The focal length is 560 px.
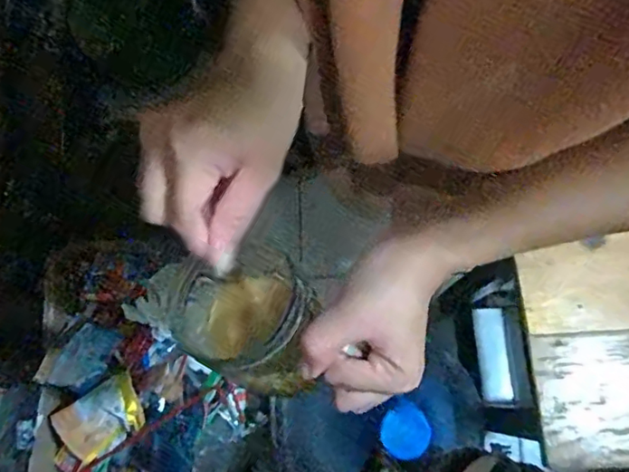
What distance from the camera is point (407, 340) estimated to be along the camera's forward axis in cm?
31.0

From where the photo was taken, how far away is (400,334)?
1.015 ft

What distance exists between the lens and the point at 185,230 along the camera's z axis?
0.270 m

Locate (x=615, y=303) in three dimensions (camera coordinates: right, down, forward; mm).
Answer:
(342, 76, 662)

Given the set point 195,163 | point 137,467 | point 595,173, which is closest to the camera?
point 195,163

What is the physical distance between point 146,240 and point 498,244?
2.146ft

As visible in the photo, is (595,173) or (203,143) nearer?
(203,143)

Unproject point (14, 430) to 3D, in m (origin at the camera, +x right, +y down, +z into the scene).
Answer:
(-0.584, 0.376, 1.067)

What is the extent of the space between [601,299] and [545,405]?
0.140 metres

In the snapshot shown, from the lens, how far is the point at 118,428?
31.92 inches

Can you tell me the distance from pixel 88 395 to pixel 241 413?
0.228 m

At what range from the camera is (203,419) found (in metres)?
0.846

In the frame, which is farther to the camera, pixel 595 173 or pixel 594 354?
pixel 594 354

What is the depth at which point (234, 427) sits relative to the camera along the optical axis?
862 mm

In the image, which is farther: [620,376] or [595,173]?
[620,376]

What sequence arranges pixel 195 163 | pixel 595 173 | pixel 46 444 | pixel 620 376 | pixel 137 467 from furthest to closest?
pixel 137 467 > pixel 46 444 > pixel 620 376 > pixel 595 173 > pixel 195 163

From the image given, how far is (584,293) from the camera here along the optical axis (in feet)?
2.168

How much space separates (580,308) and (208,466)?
0.570 metres

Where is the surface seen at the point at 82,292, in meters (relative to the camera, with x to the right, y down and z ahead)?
(-0.352, 0.084, 0.833)

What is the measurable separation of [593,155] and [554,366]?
1.302ft

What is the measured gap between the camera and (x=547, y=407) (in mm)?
622

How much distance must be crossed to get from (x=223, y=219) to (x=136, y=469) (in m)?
0.738

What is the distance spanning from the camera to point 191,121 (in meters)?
0.252
